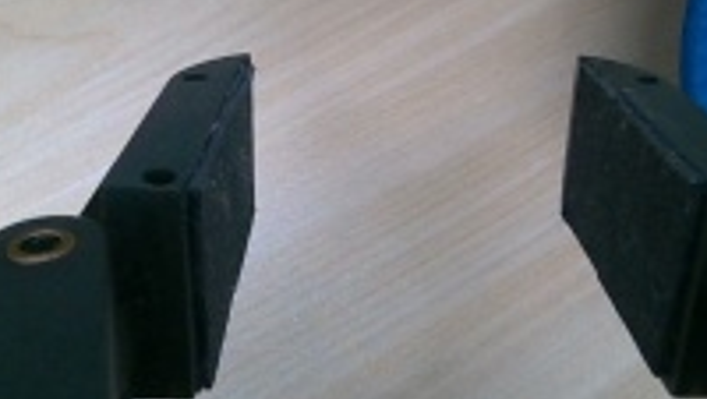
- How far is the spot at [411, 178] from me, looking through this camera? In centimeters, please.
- 17.1 cm.
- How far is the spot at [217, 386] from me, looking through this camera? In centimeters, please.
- 14.8 cm.
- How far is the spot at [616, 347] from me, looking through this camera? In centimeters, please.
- 15.6 cm.
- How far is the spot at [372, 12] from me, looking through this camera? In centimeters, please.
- 19.2 cm.
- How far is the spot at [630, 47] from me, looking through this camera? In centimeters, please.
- 19.2 cm.
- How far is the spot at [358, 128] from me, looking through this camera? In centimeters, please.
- 17.6 cm.
